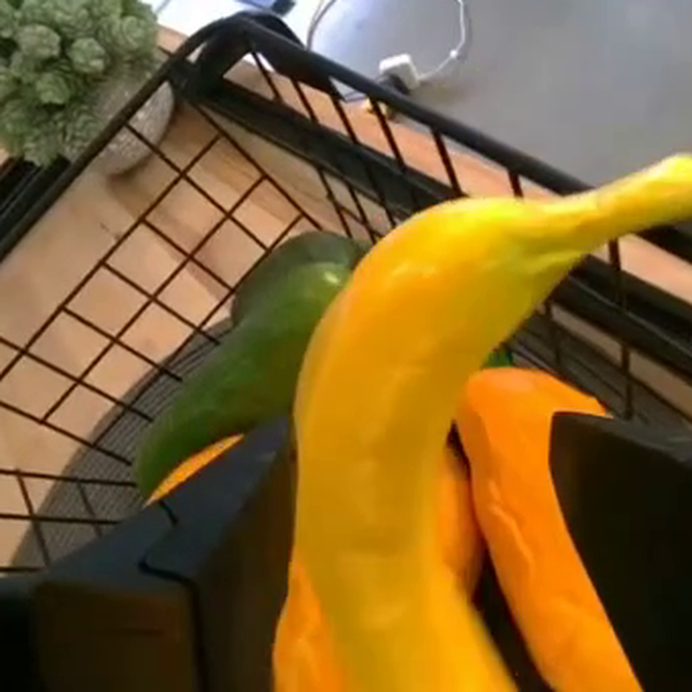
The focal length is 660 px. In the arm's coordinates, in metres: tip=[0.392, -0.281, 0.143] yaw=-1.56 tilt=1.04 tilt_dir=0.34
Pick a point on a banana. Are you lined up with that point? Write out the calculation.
Banana: pixel (414, 370)
Where the gripper would land if lowered straight down: (612, 602)
Gap right in the picture ≈ -0.007 m
Gap up in the picture ≈ 0.020 m
Picture right, in the arm's axes = (cos(yaw), sin(yaw)) = (cos(-1.56), sin(-1.56)) = (0.011, -1.000)
Picture up, in the arm's axes = (-sin(yaw), cos(yaw)) = (1.000, 0.011)
Move = gap right × picture right + gap up × picture up = -0.007 × (0.011, -1.000) + 0.020 × (1.000, 0.011) = (0.020, 0.007) m
Goal = tip + move = (0.392, -0.281) + (0.020, 0.007) = (0.412, -0.274) m
Length of the move = √(0.020² + 0.007²) = 0.021 m
Lined up (within 0.02 m)? 0.021 ≥ 0.02, so no
